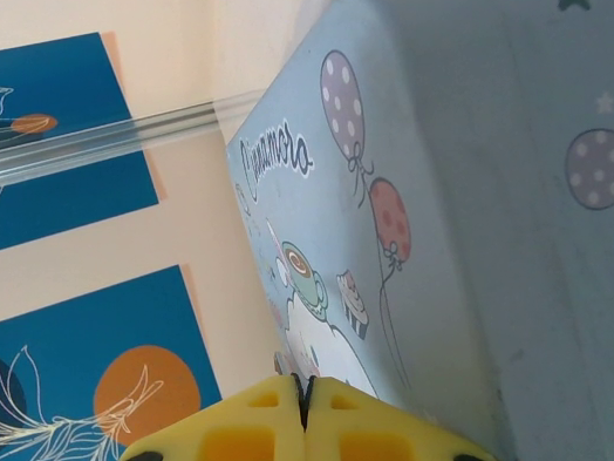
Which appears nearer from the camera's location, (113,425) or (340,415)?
(340,415)

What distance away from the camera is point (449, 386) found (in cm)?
7.7

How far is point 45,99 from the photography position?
2.000 ft

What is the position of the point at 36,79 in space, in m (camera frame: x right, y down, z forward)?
(-0.334, -0.187, 0.562)

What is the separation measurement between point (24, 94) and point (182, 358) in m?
0.444

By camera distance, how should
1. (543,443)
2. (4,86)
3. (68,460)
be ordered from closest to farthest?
(543,443)
(4,86)
(68,460)

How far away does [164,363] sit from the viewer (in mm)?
734

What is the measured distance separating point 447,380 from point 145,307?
73.1 cm

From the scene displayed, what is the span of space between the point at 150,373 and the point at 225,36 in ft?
1.704

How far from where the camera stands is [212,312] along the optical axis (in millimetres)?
763

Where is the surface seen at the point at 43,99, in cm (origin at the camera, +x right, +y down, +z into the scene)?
(-35.2, -17.6, 60.9)

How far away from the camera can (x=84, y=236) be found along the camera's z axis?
742mm

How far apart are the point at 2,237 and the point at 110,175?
0.190m

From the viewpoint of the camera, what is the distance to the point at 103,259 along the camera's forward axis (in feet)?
2.435

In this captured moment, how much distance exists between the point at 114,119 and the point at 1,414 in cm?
48.1

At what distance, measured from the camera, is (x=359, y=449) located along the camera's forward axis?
72mm

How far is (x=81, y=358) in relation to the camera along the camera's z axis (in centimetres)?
71.0

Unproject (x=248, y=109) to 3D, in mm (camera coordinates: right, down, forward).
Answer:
(-63, -131, 499)

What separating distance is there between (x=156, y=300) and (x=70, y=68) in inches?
14.47

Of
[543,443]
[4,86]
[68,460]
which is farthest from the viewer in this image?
[68,460]

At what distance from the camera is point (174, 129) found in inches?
30.94

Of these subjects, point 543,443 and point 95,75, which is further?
point 95,75

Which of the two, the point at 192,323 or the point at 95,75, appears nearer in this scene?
the point at 95,75
